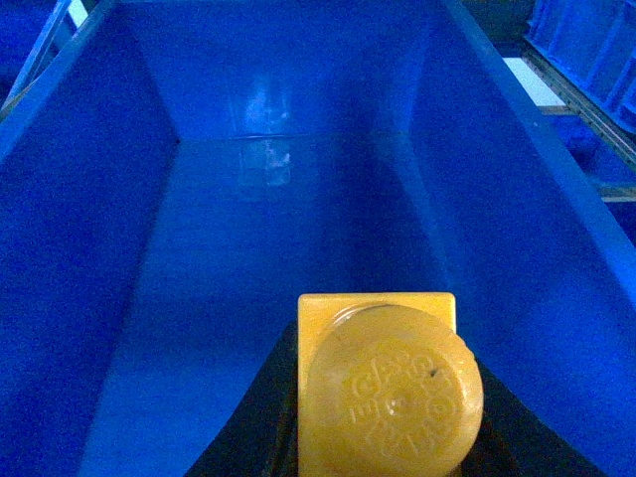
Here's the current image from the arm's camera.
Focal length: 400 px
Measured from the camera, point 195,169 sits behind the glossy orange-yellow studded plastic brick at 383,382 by 41.5 centimetres.
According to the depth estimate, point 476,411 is 6.2 centimetres from the camera.
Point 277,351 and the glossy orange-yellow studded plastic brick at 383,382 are 2.4 centimetres apart.
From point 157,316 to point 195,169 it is 19.9 centimetres.
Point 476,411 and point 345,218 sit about 37.0 centimetres from each other.
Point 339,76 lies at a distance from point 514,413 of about 46.3 centimetres.
